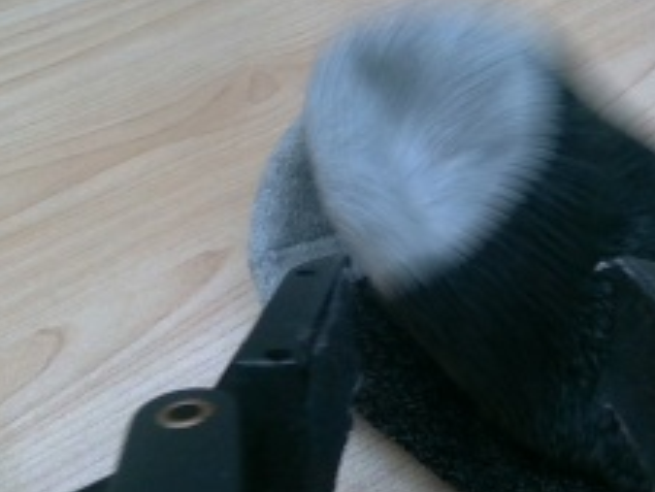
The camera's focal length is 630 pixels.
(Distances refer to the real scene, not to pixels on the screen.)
point (219, 344)–point (68, 91) distance = 6.0 inches
point (68, 91) distance to camera = 11.9 inches
depth of point (21, 417) = 7.2 inches
depth separation point (158, 461) to point (219, 344) = 6.1 inches
estimated 3D distance, point (109, 324) to point (452, 438) = 4.6 inches
camera range to point (473, 315) = 7.7 inches
